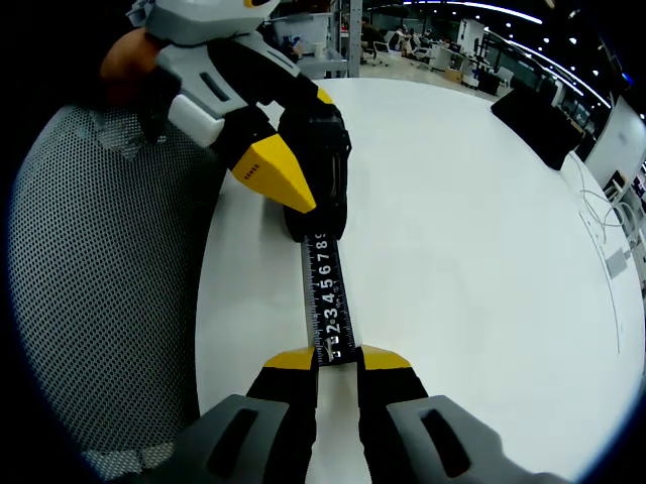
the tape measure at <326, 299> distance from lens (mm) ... 132
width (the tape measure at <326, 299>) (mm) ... 26
